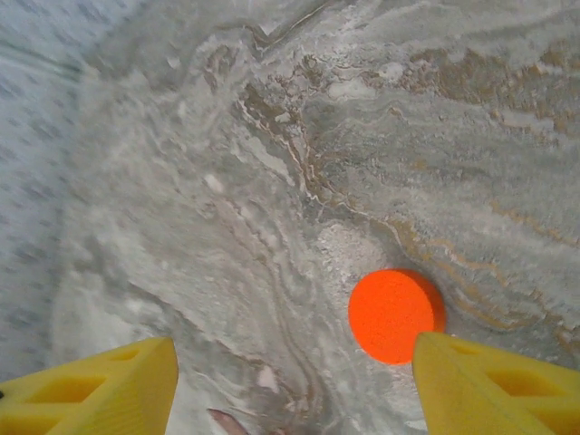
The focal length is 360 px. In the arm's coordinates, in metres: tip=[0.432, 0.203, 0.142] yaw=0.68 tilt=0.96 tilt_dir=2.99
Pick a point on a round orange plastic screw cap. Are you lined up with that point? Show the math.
Round orange plastic screw cap: pixel (395, 305)
Going straight down, the gripper lands at: (465, 320)
Error right in the picture ≈ -0.028 m
Error up in the picture ≈ 0.008 m
Picture right, in the arm's axes = (cos(yaw), sin(yaw)) = (cos(0.68), sin(0.68)) = (0.778, 0.629)
Picture up, in the arm's axes = (-sin(yaw), cos(yaw)) = (-0.629, 0.778)
Move = error right · picture right + error up · picture up = -0.028 · (0.778, 0.629) + 0.008 · (-0.629, 0.778) = (-0.027, -0.011) m
New position = tip + move = (0.432, 0.203) + (-0.027, -0.011) = (0.405, 0.192) m
Distance to move = √((-0.027)² + (-0.011)²) = 0.029 m
Lined up (within 0.02 m)? 0.029 ≥ 0.02, so no
